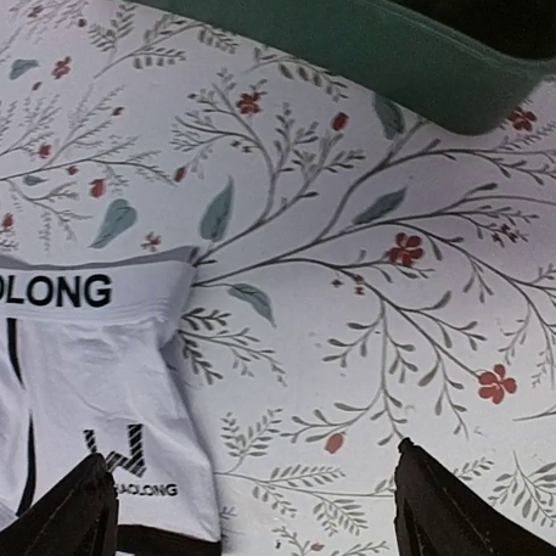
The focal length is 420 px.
Imagine a barrier running down the left edge of the frame. Which would be nearer to it sideways, the waistband at pixel column 116, row 292 or the underwear at pixel column 16, row 374? the underwear
If one sentence says the underwear at pixel column 16, row 374 is not left of centre and another says the underwear at pixel column 16, row 374 is not right of centre, which sentence is correct, the second or the first? the second
Placing a thin print of this photo face up on a lightbox and looking down, which side would the waistband at pixel column 116, row 292 appear on: left or right? left
